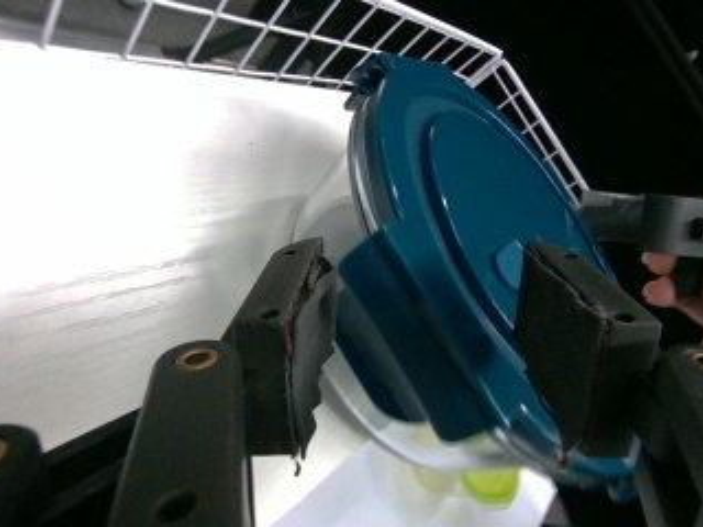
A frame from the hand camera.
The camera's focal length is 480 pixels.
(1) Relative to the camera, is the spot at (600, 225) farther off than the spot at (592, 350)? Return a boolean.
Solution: True
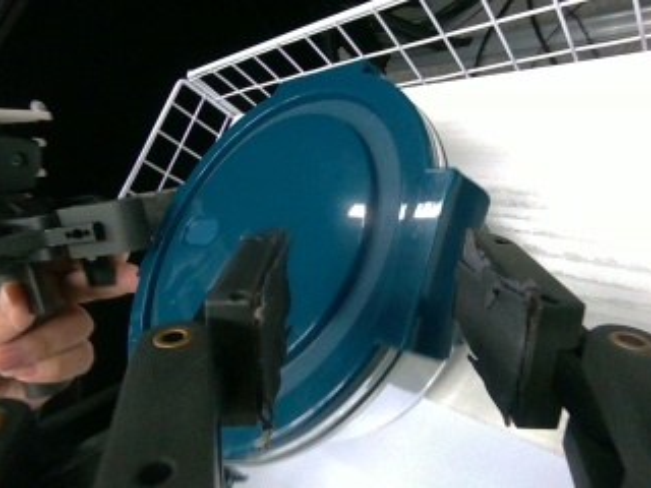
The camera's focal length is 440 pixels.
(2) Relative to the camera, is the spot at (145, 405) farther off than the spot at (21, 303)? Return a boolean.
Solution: False
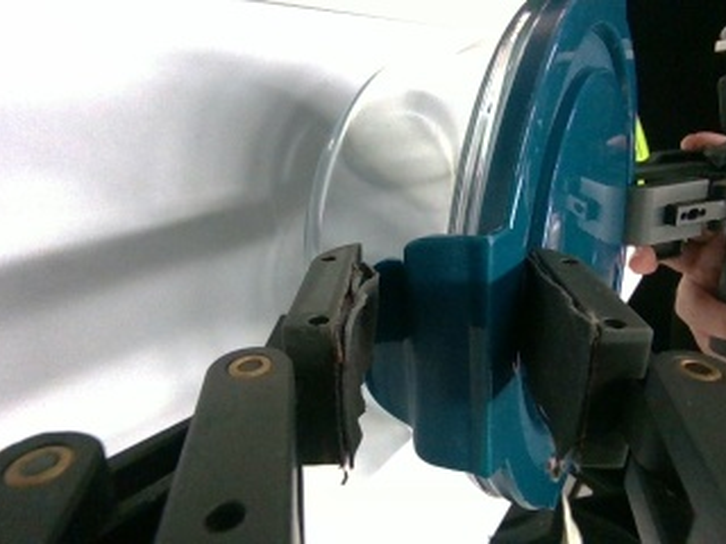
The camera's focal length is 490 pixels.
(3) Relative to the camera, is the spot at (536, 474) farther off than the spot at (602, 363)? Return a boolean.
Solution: True
